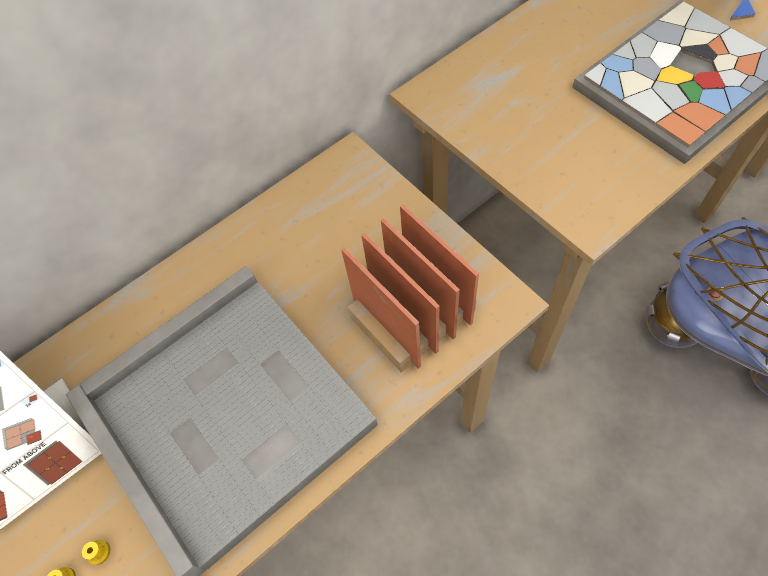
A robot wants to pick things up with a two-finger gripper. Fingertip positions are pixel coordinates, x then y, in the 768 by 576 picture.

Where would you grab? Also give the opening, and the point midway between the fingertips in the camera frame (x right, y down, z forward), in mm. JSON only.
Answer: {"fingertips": [[93, 568], [104, 537]], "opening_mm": 51, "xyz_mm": [-497, 462, 1093]}

